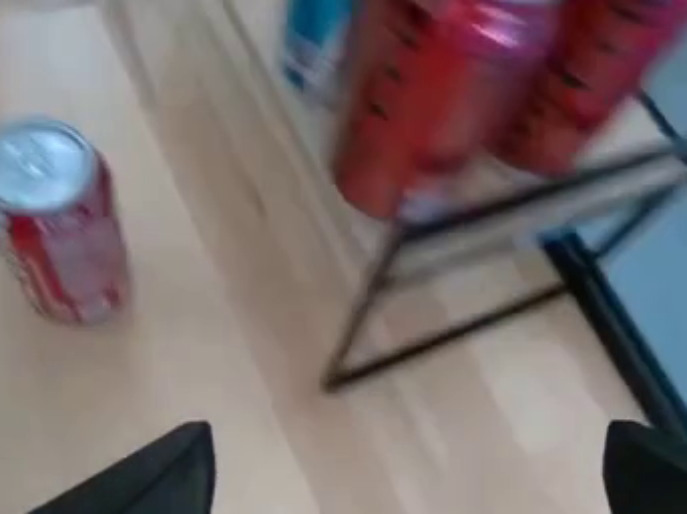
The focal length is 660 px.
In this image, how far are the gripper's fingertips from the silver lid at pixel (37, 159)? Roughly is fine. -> 27 centimetres.
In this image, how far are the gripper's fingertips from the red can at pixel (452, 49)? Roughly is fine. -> 15 centimetres.
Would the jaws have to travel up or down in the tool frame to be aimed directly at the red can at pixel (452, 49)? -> Up.
